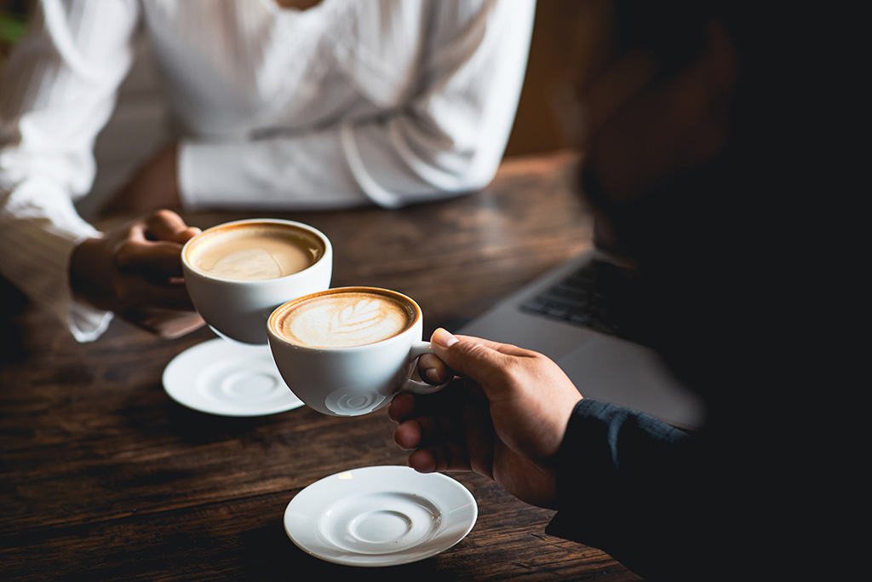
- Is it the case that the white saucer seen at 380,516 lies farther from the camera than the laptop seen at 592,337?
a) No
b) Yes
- a)
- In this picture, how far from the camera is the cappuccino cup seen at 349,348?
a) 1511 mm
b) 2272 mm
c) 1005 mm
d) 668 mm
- d)
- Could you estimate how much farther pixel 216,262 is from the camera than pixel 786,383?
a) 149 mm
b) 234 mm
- b)
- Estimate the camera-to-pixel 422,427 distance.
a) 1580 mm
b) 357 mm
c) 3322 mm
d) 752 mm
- d)
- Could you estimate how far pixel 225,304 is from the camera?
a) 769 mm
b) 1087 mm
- a)
